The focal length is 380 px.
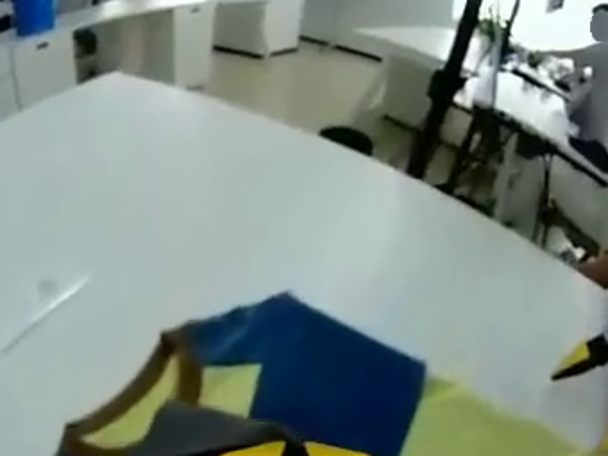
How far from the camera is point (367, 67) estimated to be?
3.98 meters

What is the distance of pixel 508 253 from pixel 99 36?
11.520 ft

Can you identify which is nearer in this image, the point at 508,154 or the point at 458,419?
the point at 458,419

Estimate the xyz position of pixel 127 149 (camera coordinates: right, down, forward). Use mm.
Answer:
(-274, -132, 547)

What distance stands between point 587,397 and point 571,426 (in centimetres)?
5.4

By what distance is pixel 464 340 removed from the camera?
13.74 inches

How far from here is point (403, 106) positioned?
8.147 ft

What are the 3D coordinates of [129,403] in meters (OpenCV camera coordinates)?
(-0.137, 0.132, 0.250)

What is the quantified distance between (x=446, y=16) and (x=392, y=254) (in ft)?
13.64

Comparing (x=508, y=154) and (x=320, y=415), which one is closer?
(x=320, y=415)

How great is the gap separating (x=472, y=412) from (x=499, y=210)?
1.72m

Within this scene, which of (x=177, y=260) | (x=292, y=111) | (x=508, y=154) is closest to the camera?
(x=177, y=260)

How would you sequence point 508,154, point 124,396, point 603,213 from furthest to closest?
point 508,154, point 603,213, point 124,396

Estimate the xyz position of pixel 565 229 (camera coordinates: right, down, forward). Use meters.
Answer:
(1.149, -0.039, 1.385)

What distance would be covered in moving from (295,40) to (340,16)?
64.4cm

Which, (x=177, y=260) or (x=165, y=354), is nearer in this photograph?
(x=165, y=354)

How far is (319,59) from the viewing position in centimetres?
394.7

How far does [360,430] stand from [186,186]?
364 millimetres

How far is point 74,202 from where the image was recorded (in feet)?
1.42

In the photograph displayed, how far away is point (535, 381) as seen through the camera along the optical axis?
1.040ft

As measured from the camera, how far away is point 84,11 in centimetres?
227.2

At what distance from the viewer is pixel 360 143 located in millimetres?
1879

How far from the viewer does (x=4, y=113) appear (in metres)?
1.53
